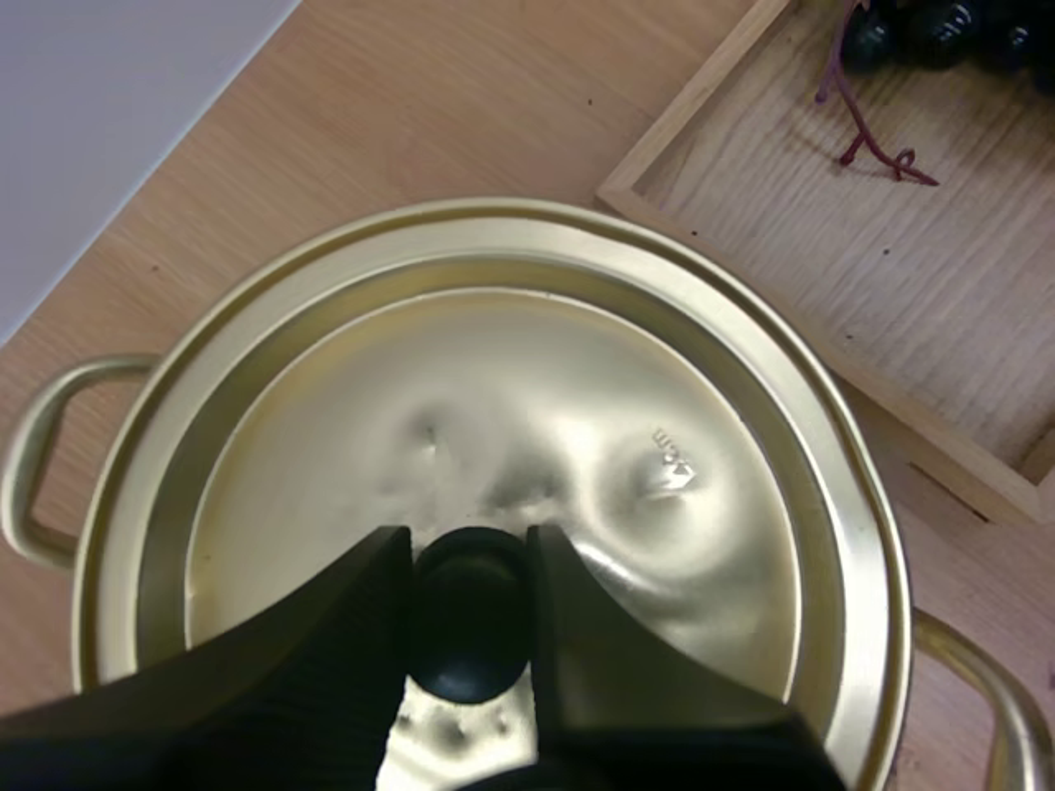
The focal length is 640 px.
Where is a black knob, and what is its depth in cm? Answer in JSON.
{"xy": [473, 612], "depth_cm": 11.5}
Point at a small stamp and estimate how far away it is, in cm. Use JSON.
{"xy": [675, 475], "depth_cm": 13.8}
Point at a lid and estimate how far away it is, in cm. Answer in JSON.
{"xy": [544, 414], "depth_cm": 14.1}
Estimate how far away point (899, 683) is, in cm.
12.3
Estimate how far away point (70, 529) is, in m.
0.23
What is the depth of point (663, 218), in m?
0.20
